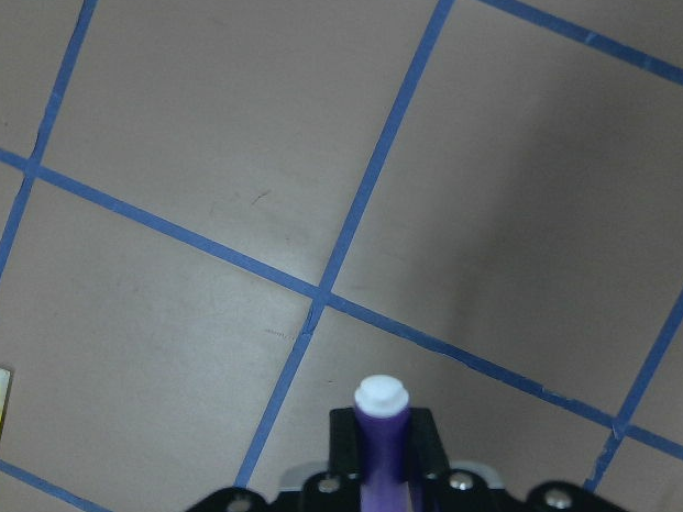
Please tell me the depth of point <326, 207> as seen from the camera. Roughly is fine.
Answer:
Measured from the camera, point <326, 207> is 15 inches away.
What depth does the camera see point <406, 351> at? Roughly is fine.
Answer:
Point <406, 351> is at a depth of 15 inches.
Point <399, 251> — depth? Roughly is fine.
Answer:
In camera coordinates, point <399, 251> has a depth of 15 inches.
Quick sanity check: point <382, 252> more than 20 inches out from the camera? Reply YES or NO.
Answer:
NO
